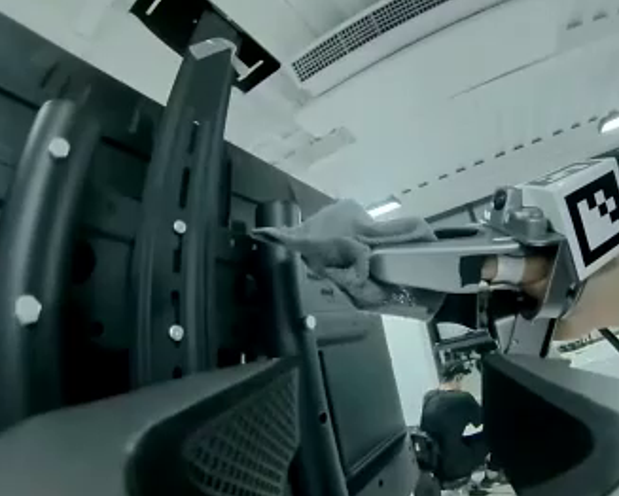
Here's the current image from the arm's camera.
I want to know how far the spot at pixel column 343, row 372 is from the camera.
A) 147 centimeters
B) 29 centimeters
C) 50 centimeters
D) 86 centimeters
C
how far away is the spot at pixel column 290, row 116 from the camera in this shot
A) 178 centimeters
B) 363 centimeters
A
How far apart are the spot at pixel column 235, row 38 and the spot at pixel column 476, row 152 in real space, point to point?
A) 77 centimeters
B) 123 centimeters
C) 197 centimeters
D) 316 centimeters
D
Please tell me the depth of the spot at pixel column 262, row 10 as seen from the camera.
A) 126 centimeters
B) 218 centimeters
A
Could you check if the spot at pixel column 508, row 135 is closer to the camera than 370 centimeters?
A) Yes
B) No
A
